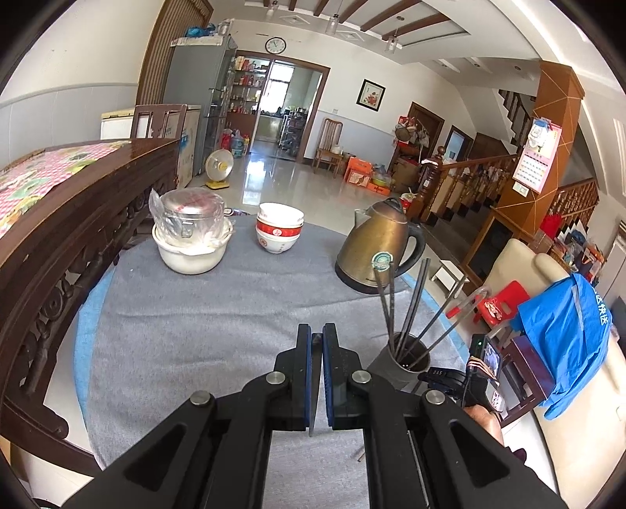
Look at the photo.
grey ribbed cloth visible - yes
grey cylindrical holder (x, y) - column 407, row 360
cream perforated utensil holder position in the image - can't see any cream perforated utensil holder
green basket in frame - no
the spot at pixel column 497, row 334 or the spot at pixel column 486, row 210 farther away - the spot at pixel column 486, row 210
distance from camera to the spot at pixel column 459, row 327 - 154.2 centimetres
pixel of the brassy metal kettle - column 376, row 243
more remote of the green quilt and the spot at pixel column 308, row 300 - no green quilt visible
